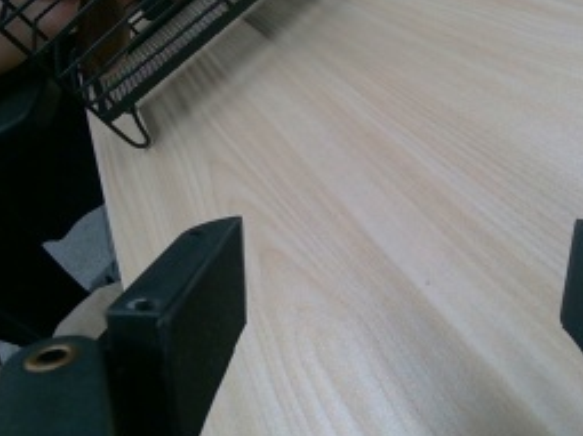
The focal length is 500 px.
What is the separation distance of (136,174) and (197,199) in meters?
0.072

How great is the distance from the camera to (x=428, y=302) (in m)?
0.150

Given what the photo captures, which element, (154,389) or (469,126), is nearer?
(154,389)

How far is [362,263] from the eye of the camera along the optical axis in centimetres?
17.4

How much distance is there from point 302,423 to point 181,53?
0.219m

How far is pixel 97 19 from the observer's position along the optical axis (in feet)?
1.106

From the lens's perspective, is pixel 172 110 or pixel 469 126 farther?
pixel 172 110

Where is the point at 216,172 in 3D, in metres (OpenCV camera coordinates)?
(-0.038, -0.023, 0.261)

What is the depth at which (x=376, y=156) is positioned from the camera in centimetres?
20.0

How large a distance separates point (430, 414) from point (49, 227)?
4.527ft

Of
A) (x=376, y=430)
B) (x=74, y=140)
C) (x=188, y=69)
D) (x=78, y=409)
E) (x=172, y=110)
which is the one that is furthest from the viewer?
(x=74, y=140)

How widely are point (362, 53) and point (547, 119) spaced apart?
114mm

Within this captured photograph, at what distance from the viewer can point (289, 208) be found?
0.213 m

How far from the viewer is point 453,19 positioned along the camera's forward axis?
223 millimetres

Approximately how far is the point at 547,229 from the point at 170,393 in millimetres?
118

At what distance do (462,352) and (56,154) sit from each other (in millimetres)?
1262

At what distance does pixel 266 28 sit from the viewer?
0.328 meters

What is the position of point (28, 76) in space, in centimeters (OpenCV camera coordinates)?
(-20.8, -11.3, 42.4)

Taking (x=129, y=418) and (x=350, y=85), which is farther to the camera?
(x=350, y=85)

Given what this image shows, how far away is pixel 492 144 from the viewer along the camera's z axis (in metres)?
0.169

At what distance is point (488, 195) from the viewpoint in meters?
0.159

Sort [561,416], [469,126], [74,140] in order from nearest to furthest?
[561,416] → [469,126] → [74,140]

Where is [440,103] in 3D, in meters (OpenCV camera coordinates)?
(0.061, -0.047, 0.196)
